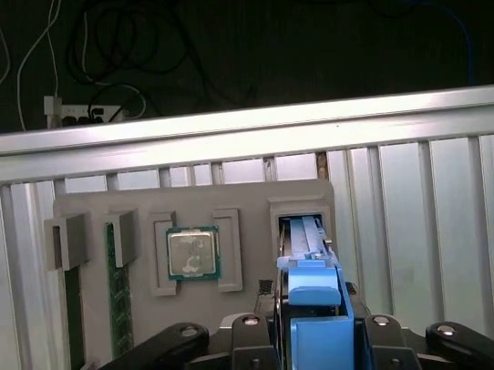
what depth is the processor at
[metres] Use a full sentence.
The range from the camera to the processor is 0.252 m.
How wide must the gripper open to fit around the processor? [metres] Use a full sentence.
The true width of the processor is 0.036 m.
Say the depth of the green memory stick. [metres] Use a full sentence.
The green memory stick lies at roughly 0.242 m from the camera.
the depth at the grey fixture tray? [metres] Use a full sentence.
The z-distance from the camera to the grey fixture tray is 0.265 m.
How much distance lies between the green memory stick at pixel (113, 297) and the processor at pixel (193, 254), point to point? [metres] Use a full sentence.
In the real scene, the green memory stick and the processor are separated by 0.059 m, point to point.
